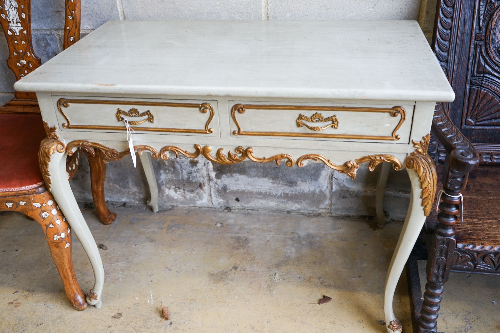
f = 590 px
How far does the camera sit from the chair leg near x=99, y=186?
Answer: Roughly 2.01 metres.
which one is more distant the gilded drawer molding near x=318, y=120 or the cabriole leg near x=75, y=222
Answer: The cabriole leg.
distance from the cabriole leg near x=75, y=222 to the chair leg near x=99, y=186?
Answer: Roughly 0.43 metres.
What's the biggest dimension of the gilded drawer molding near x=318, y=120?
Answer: Roughly 0.39 metres.
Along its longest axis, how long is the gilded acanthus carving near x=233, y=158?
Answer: Roughly 0.82 metres.
